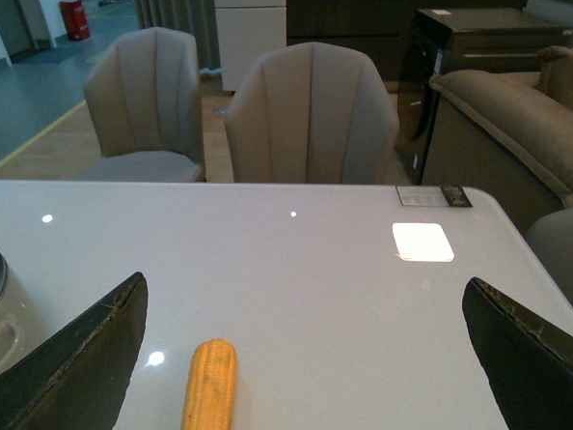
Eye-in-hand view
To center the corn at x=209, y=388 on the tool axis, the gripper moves 7.2 centimetres left and 28.2 centimetres down.
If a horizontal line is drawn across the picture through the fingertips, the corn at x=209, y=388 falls below it.
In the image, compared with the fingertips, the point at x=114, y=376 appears lower.
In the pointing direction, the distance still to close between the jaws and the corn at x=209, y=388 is 16.1 centimetres.
